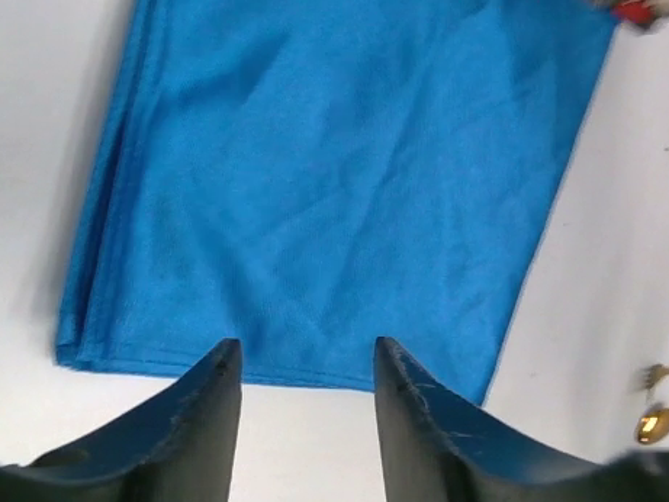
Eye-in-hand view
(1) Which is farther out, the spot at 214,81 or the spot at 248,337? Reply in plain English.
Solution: Ranking the spot at 214,81 and the spot at 248,337 by depth, the farther comes out as the spot at 248,337.
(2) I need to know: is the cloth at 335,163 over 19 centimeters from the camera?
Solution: yes
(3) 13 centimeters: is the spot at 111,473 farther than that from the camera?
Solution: no
